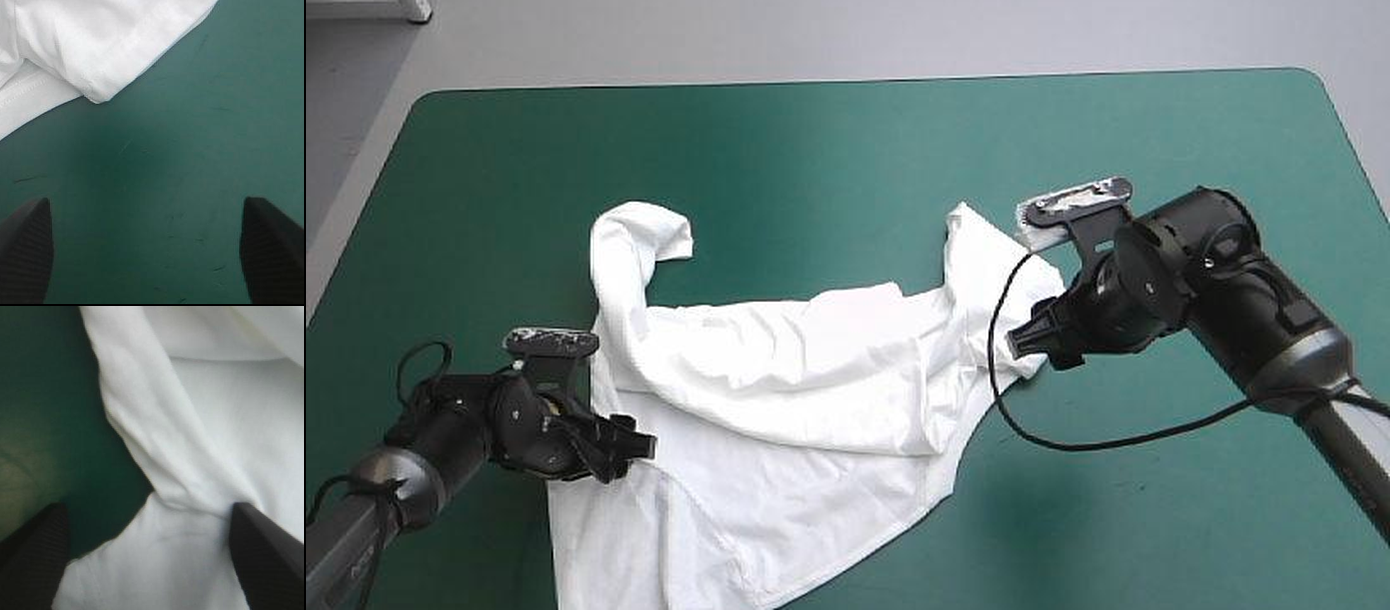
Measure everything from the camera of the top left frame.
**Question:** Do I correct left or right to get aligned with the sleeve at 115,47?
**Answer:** left

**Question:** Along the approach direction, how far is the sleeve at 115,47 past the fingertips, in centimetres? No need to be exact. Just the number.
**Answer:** 15

